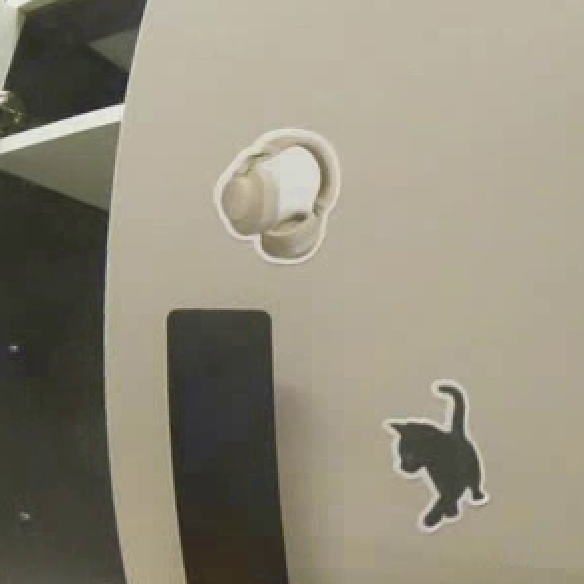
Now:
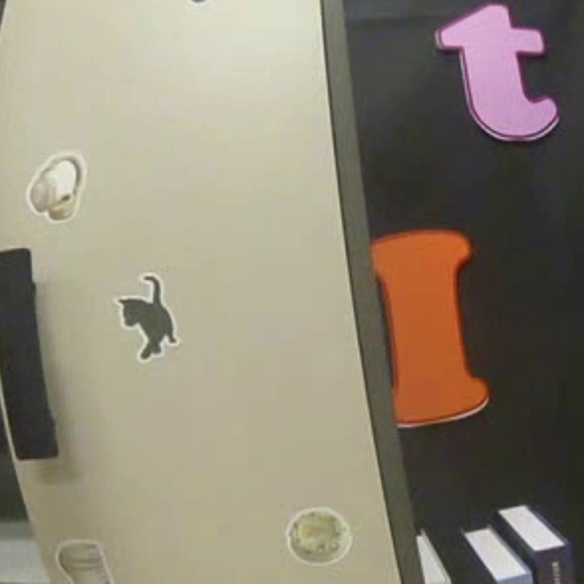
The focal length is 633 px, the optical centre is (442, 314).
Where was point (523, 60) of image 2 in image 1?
out of view
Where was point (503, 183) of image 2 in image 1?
out of view
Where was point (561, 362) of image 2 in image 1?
out of view
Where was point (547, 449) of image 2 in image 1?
out of view
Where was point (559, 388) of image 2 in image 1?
out of view
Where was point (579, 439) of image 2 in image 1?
out of view
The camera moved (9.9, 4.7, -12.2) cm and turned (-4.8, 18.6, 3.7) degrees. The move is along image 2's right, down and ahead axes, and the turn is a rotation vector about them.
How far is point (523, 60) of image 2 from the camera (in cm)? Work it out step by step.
Match in image 1: out of view, so can't triangulate
Estimated depth ≈ 100.8 cm
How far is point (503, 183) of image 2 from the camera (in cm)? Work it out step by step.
Match in image 1: out of view, so can't triangulate
Estimated depth ≈ 99.1 cm
